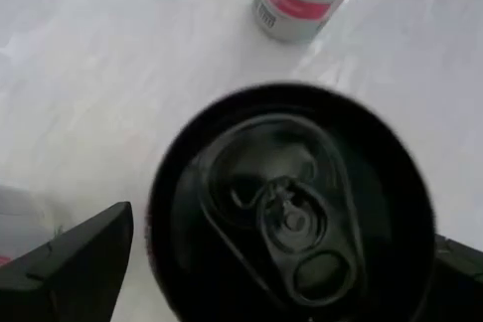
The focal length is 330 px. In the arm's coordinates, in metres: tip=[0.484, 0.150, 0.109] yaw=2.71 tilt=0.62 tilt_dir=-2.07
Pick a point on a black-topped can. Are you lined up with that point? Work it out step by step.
Black-topped can: at (292, 215)
Spot straight below the gripper: (234, 219)
Error right in the image ≈ 0.005 m
Error up in the image ≈ -0.003 m
Image right, in the arm's axes = (cos(yaw), sin(yaw)) = (cos(2.71), sin(2.71)) = (-0.908, 0.418)
Image up, in the arm's axes = (-sin(yaw), cos(yaw)) = (-0.418, -0.908)
Move = error right × image right + error up × image up = 0.005 × (-0.908, 0.418) + (-0.003) × (-0.418, -0.908) = (-0.003, 0.005) m
Target = tip + move = (0.484, 0.150) + (-0.003, 0.005) = (0.481, 0.155) m
Length of the move = √((-0.003)² + 0.005²) = 0.006 m
Lined up (within 0.02 m)? 0.006 < 0.02, so yes
